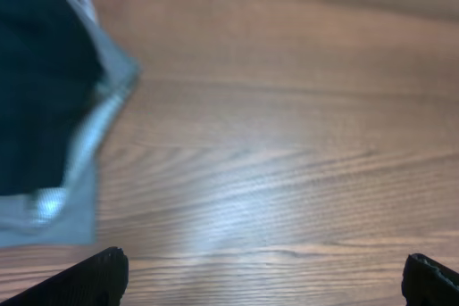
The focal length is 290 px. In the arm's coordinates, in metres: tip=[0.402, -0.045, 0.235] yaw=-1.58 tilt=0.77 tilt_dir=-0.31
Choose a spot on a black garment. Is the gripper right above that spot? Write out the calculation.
Black garment: pixel (40, 67)
Spot straight below the gripper: (205, 248)
Error right in the image: about -0.140 m
Error up in the image: about 0.133 m
Image right, in the arm's axes = (cos(yaw), sin(yaw)) = (cos(-1.58), sin(-1.58)) = (-0.009, -1.000)
Image up, in the arm's axes = (-sin(yaw), cos(yaw)) = (1.000, -0.009)
Move = error right * image right + error up * image up = -0.140 * (-0.009, -1.000) + 0.133 * (1.000, -0.009) = (0.134, 0.139) m
Goal = tip + move = (0.402, -0.045) + (0.134, 0.139) = (0.536, 0.094) m
Length of the move = sqrt(0.134^2 + 0.139^2) = 0.193 m
Lined up (within 0.02 m)? 0.193 >= 0.02, so no
